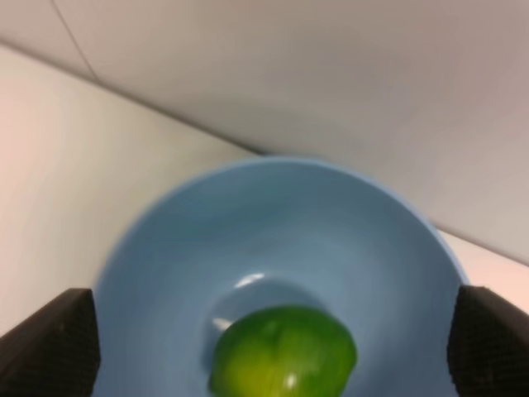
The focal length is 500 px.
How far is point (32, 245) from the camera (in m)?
0.365
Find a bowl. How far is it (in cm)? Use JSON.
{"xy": [165, 248], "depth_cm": 29.7}
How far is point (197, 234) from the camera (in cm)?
30.7
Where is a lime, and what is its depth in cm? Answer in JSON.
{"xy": [283, 351], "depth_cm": 24.8}
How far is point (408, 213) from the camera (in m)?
0.251
